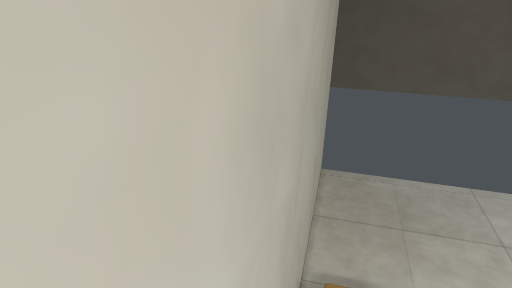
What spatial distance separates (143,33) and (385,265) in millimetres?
2102

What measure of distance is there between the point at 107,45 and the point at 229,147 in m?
0.178

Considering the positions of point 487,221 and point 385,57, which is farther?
point 385,57

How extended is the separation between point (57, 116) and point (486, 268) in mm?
2408

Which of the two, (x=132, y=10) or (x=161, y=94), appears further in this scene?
(x=161, y=94)

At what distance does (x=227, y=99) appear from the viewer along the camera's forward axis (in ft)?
0.920

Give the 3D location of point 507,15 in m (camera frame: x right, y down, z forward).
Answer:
(3.386, -1.730, 4.463)

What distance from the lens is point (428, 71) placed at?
4993 mm

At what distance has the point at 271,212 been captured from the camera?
22.70 inches

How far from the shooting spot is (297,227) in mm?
1171

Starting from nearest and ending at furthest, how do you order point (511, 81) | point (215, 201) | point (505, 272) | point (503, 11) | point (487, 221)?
point (215, 201)
point (505, 272)
point (487, 221)
point (503, 11)
point (511, 81)

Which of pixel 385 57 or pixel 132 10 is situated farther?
pixel 385 57

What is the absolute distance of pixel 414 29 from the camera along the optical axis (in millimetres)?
4814

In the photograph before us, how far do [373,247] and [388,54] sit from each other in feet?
12.481

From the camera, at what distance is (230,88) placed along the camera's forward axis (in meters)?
0.285

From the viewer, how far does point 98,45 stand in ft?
0.418

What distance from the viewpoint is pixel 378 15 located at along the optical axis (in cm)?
486.0

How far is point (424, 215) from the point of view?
93.41 inches

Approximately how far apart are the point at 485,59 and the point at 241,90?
5.633 m

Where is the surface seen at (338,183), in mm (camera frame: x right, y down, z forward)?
(685, 328, 2752)

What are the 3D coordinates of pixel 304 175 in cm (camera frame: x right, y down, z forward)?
(17.5, 11.4, 119.7)

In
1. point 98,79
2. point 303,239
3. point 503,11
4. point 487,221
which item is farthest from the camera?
point 503,11

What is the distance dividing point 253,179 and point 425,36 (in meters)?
5.295
